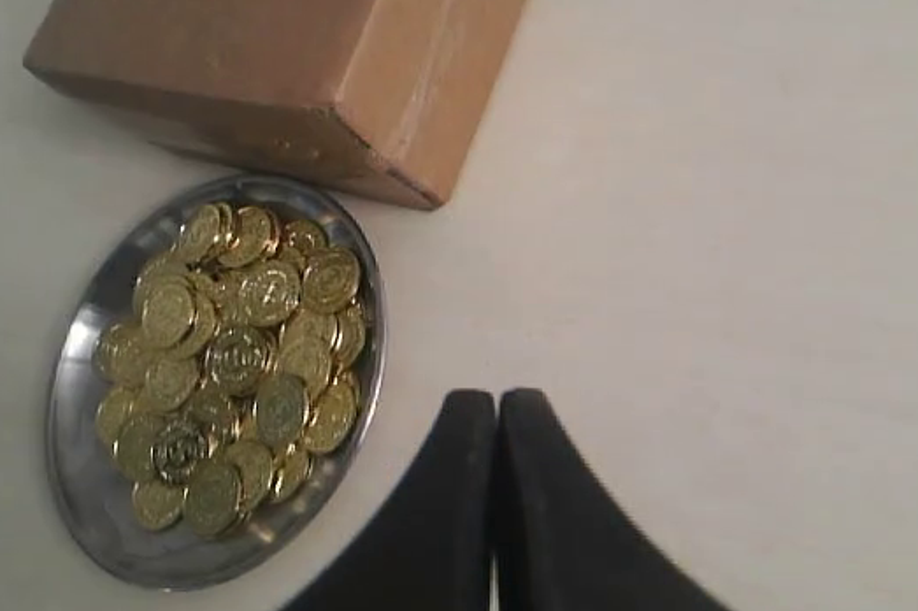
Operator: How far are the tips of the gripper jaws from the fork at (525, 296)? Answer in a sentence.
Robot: The camera can't see the fork from here.
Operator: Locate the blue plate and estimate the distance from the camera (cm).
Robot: No blue plate in view, so I can't say.
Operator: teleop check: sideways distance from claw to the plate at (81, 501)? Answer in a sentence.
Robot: The left/right gap between the gripper fingers and the plate at (81, 501) measures 20.3 centimeters left.
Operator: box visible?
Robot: yes
